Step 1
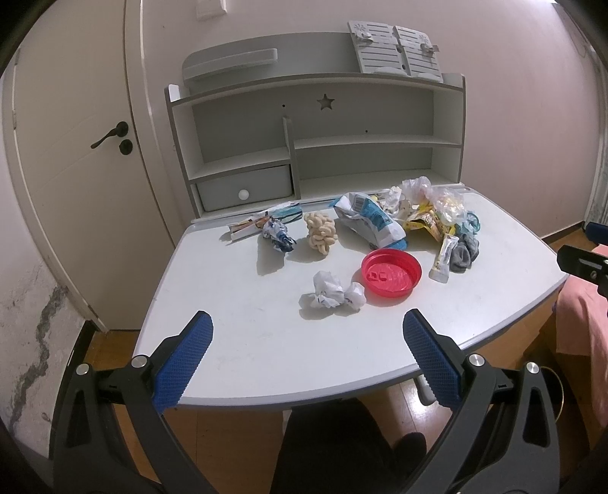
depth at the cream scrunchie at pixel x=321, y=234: 35 cm
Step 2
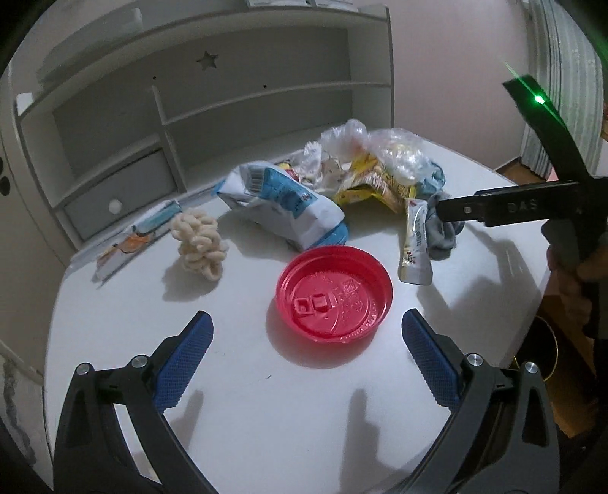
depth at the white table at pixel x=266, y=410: 12 cm
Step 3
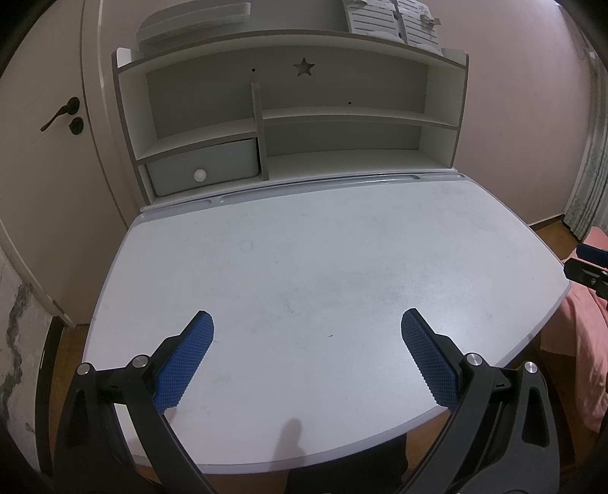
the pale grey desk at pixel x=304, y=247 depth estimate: 30 cm
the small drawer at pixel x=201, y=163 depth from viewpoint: 40 cm
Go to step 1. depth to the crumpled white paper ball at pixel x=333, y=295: 27 cm
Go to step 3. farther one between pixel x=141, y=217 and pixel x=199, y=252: pixel x=141, y=217
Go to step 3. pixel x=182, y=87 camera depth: 38 cm
